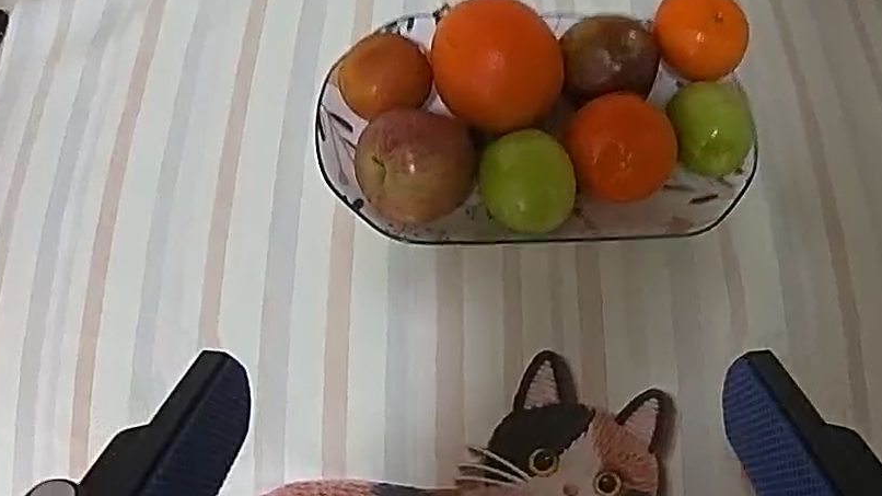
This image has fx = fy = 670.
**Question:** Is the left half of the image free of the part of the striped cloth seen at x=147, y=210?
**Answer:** no

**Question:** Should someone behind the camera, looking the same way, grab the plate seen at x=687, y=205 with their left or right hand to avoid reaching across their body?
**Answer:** right

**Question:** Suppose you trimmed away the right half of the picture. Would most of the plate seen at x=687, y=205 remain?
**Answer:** no

